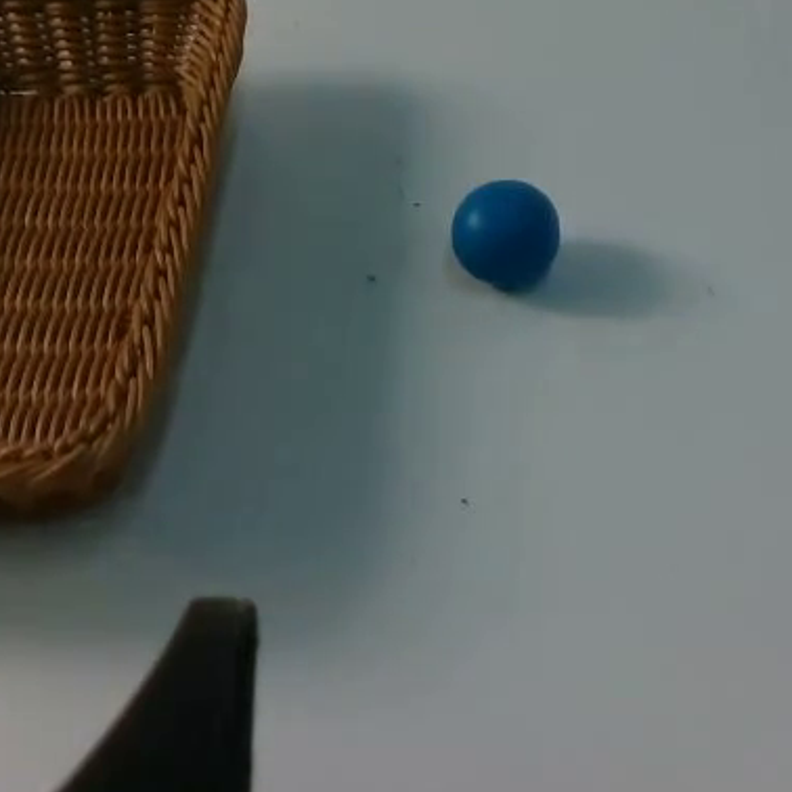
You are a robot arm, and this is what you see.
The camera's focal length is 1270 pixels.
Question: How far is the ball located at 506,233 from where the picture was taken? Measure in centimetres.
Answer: 49.6

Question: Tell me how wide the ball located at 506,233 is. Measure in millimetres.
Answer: 43

